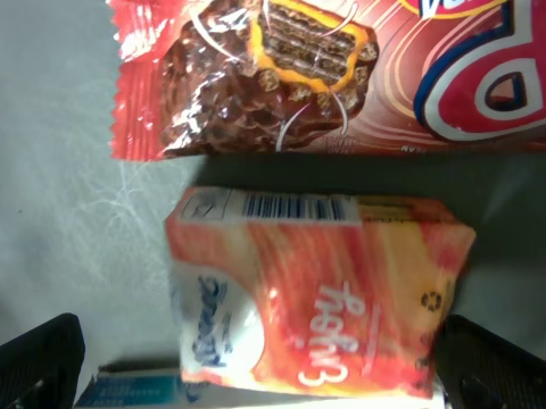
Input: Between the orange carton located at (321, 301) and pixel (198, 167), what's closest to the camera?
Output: orange carton located at (321, 301)
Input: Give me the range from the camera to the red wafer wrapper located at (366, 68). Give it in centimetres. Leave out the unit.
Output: 8.4
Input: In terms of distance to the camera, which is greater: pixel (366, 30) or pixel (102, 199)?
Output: pixel (102, 199)
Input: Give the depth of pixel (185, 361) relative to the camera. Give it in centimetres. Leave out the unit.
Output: 10.0
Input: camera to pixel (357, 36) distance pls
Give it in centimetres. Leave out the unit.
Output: 8.2
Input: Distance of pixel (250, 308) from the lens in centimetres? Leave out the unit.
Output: 9.1
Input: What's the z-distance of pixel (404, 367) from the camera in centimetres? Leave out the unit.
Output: 9.6
